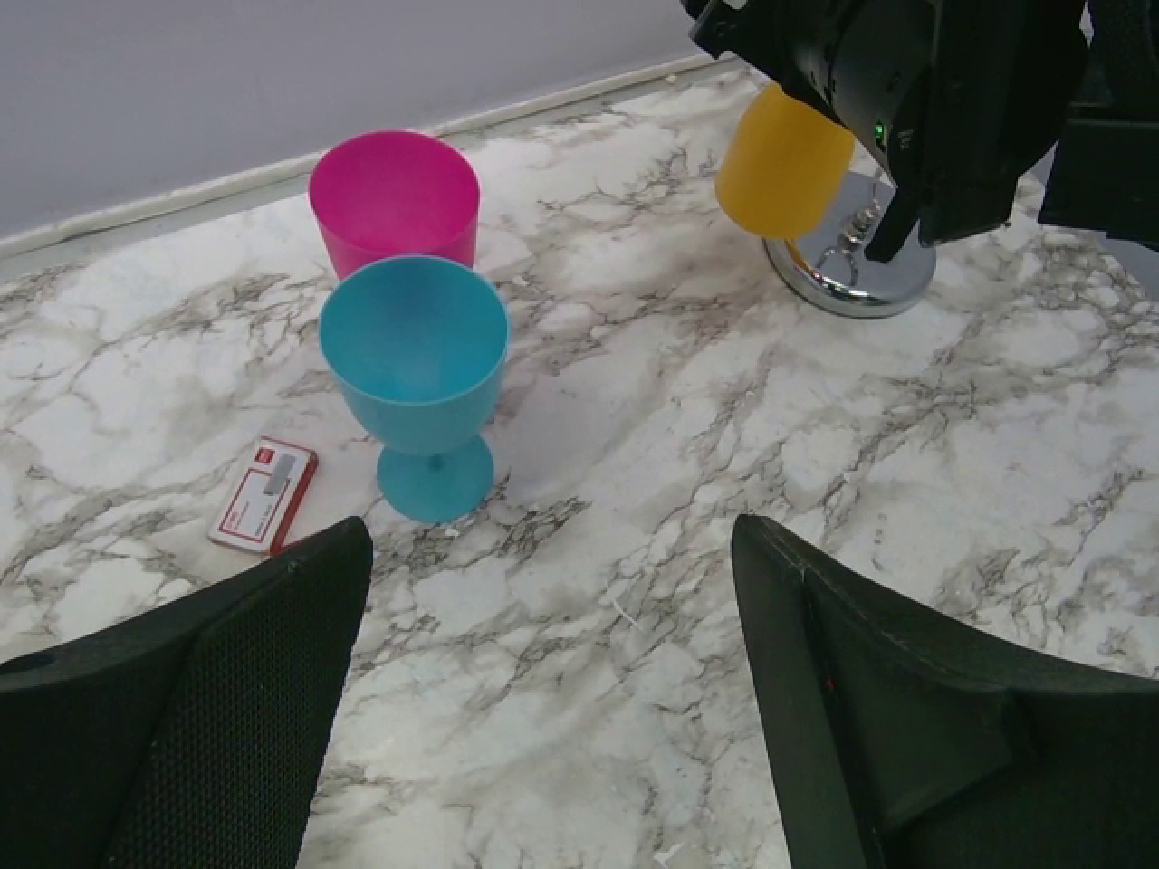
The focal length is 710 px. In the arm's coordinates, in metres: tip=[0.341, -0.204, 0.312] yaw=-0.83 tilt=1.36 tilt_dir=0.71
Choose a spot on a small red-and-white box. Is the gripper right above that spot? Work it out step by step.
Small red-and-white box: at (263, 502)
Going straight down, the gripper lands at: (509, 713)
Gap right in the picture ≈ -0.153 m
Gap up in the picture ≈ 0.117 m
Picture right, in the arm's axes = (cos(yaw), sin(yaw)) = (cos(-0.83), sin(-0.83)) = (0.675, -0.738)
Picture up, in the arm's axes = (-sin(yaw), cos(yaw)) = (0.738, 0.675)
Move = gap right · picture right + gap up · picture up = -0.153 · (0.675, -0.738) + 0.117 · (0.738, 0.675) = (-0.017, 0.192) m
New position = tip + move = (0.341, -0.204) + (-0.017, 0.192) = (0.324, -0.012) m
Length of the move = √((-0.017)² + 0.192²) = 0.193 m
Lined up (within 0.02 m)? 0.193 ≥ 0.02, so no
